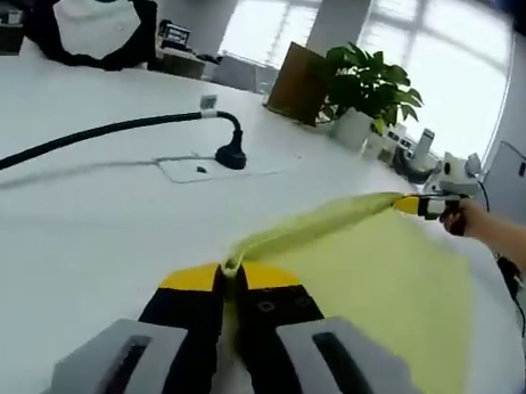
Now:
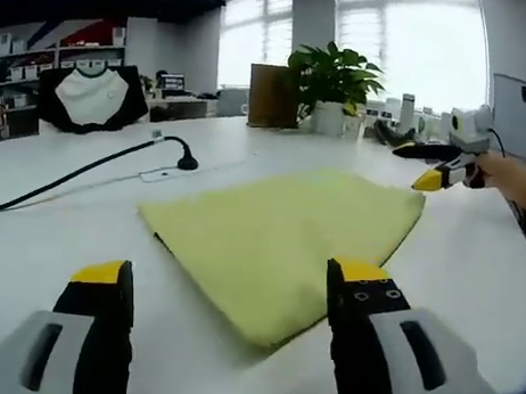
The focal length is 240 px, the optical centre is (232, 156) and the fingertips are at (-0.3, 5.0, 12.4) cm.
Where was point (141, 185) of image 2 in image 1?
[169, 185]
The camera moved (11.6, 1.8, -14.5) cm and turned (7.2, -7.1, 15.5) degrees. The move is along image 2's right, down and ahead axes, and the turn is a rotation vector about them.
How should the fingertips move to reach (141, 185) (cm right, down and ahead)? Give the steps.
In image 1: (169, 185)
Lens distortion: small
Without the rotation = (169, 185) rotated by (-7.2, 7.1, -15.5) degrees = (212, 227)
Shift in x = 212 - 141 = 71 px
Pixels from centre = 212 - 232 = -20 px
Depth = (focal length × move right - pixels from centre × move ahead) / shift = (240 × 11.6 - (-20) × (-14.5)) / 71 = (2784 - 290) / 71 = 2494 / 71 = 35.1 cm
Right of the camera ≈ -14.1 cm
Down from the camera ≈ 4.4 cm
From the fingertips = (right, down, depth) - fingertips = (-14.1, 4.4, 35.1) - (-0.3, 5.0, 12.4) = (-13.8, -0.6, 22.7) cm
Would the fingertips close on that exact spot? no
